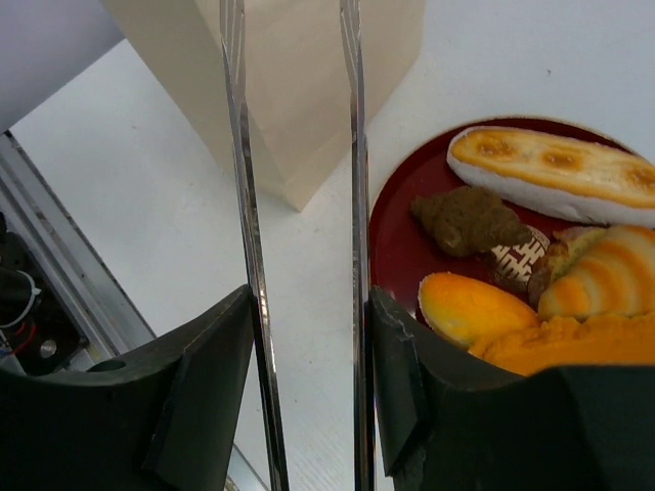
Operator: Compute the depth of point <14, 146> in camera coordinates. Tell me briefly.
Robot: The depth of point <14, 146> is 57.5 cm.
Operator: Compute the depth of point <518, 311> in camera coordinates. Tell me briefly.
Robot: The depth of point <518, 311> is 32.9 cm.
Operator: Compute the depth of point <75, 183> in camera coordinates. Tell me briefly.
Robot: The depth of point <75, 183> is 52.2 cm.
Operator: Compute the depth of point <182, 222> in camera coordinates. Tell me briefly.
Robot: The depth of point <182, 222> is 47.5 cm.
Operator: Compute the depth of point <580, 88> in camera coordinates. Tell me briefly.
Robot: The depth of point <580, 88> is 44.9 cm.
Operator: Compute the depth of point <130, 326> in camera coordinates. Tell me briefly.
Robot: The depth of point <130, 326> is 44.4 cm.
